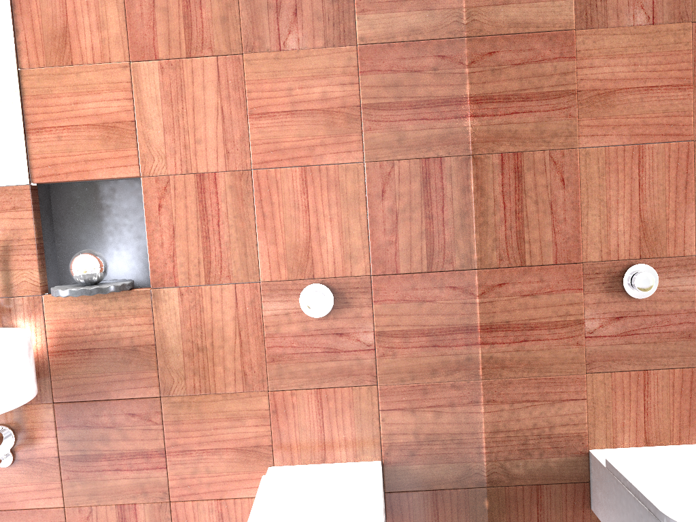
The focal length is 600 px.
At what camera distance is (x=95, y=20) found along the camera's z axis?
167 cm

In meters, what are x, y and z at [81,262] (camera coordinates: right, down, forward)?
(-0.74, 0.00, 1.66)

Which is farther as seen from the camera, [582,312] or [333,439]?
[333,439]

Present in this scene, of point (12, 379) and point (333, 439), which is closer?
point (12, 379)

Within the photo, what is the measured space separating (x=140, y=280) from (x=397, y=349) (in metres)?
0.81

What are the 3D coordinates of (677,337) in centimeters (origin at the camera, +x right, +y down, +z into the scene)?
(34, 8, 62)

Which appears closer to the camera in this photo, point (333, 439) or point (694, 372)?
point (694, 372)

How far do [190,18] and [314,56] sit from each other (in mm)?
357

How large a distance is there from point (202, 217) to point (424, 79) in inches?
28.6

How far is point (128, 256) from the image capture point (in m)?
1.84

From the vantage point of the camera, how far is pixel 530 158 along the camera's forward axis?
3.60 feet

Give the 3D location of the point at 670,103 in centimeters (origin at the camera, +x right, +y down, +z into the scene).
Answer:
(32, -16, 60)

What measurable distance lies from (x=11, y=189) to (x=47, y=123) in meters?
0.22

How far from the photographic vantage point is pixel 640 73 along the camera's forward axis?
0.66 meters

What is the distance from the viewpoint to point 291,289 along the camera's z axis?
1.71 meters

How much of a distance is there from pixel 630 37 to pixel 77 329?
62.6 inches

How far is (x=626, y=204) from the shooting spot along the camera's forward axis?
716 millimetres

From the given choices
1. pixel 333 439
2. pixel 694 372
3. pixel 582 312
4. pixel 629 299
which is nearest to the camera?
pixel 694 372

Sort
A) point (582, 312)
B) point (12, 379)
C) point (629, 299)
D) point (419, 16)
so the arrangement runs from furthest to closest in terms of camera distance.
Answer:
point (419, 16)
point (12, 379)
point (582, 312)
point (629, 299)

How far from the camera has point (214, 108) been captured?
66.1 inches

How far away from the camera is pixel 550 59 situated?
3.14 ft

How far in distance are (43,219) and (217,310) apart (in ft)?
1.92

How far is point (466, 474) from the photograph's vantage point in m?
1.74
